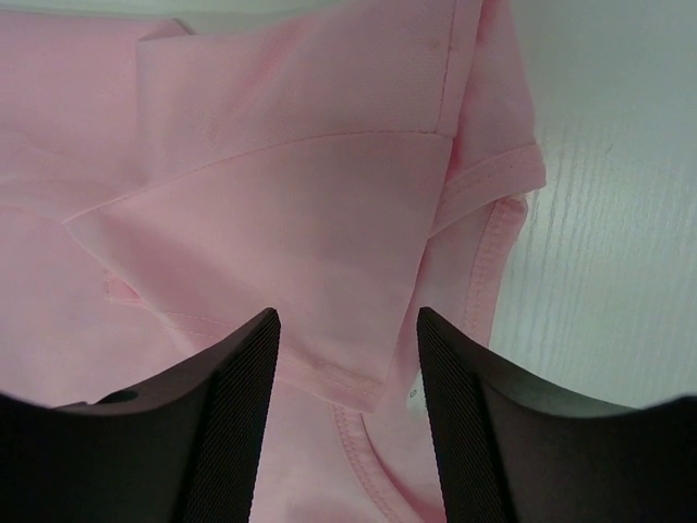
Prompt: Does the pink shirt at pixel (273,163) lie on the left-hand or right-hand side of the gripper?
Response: The pink shirt at pixel (273,163)? left.

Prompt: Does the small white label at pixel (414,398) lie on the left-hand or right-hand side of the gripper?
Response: The small white label at pixel (414,398)? right.

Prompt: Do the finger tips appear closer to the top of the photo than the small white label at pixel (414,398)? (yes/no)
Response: Yes.

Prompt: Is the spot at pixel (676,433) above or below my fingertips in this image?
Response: In the image, the spot at pixel (676,433) is below the fingertips.

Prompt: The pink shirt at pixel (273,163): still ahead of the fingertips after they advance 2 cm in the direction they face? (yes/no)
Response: yes

